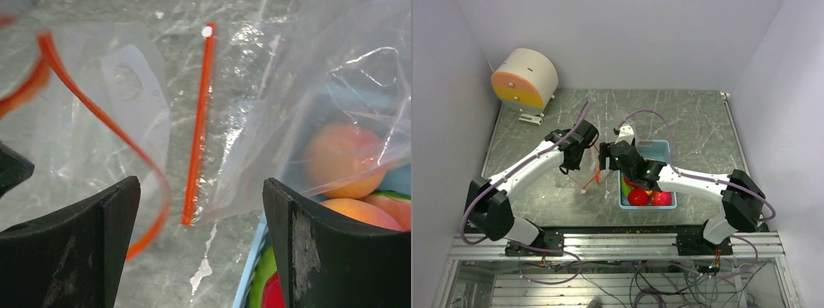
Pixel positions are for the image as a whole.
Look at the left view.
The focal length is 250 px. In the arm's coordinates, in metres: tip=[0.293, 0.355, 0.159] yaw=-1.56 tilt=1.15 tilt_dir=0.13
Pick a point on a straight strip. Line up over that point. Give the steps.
Straight strip: pixel (198, 122)
Going straight down, the gripper lands at: (240, 197)
Error right in the picture: about -0.049 m
Error up in the picture: about 0.096 m
Picture right, in the arm's axes = (cos(yaw), sin(yaw)) = (cos(-1.56), sin(-1.56)) = (0.011, -1.000)
Picture up, in the arm's axes = (-sin(yaw), cos(yaw)) = (1.000, 0.011)
Move = error right * picture right + error up * picture up = -0.049 * (0.011, -1.000) + 0.096 * (1.000, 0.011) = (0.095, 0.050) m
Target = tip + move = (0.293, 0.355) + (0.095, 0.050) = (0.388, 0.405) m
Length of the move = sqrt(0.095^2 + 0.050^2) = 0.107 m
Already lined up (within 0.02 m)? 0.107 >= 0.02, so no
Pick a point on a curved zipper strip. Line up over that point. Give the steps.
Curved zipper strip: pixel (96, 109)
Going straight down, the gripper lands at: (240, 197)
Error right in the picture: about -0.201 m
Error up in the picture: about 0.127 m
Picture right, in the arm's axes = (cos(yaw), sin(yaw)) = (cos(-1.56), sin(-1.56)) = (0.011, -1.000)
Picture up, in the arm's axes = (-sin(yaw), cos(yaw)) = (1.000, 0.011)
Move = error right * picture right + error up * picture up = -0.201 * (0.011, -1.000) + 0.127 * (1.000, 0.011) = (0.125, 0.202) m
Target = tip + move = (0.293, 0.355) + (0.125, 0.202) = (0.418, 0.557) m
Length of the move = sqrt(0.125^2 + 0.202^2) = 0.238 m
Already lined up (within 0.02 m)? 0.238 >= 0.02, so no
